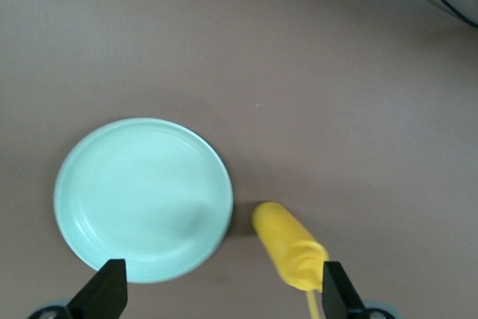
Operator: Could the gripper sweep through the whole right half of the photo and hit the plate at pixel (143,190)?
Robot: No.
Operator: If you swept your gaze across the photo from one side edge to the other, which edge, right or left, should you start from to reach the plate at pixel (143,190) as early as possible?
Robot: Left.
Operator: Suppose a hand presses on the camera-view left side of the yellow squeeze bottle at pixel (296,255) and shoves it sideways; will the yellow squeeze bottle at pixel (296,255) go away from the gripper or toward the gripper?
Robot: Away from the gripper.
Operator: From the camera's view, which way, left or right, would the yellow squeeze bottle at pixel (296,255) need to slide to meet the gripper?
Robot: Left.
